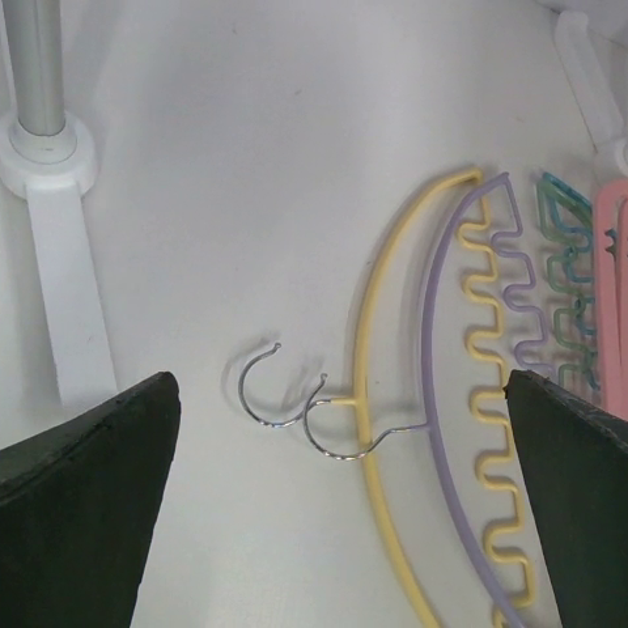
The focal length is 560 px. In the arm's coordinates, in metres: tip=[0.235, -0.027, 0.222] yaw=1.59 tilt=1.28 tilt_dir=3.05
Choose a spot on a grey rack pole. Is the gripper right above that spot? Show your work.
Grey rack pole: at (43, 107)
Spot straight below the gripper: (227, 471)
Offset right in the picture: about -0.131 m
Offset up in the picture: about 0.204 m
Picture right, in the arm's axes = (cos(yaw), sin(yaw)) = (cos(1.59), sin(1.59)) = (-0.019, 1.000)
Picture up, in the arm's axes = (-sin(yaw), cos(yaw)) = (-1.000, -0.019)
Move = offset right * picture right + offset up * picture up = -0.131 * (-0.019, 1.000) + 0.204 * (-1.000, -0.019) = (-0.202, -0.135) m
New position = tip + move = (0.235, -0.027) + (-0.202, -0.135) = (0.033, -0.162) m
Length of the move = sqrt((-0.202)^2 + (-0.135)^2) = 0.243 m
Lined up (within 0.02 m)? 0.243 >= 0.02, so no
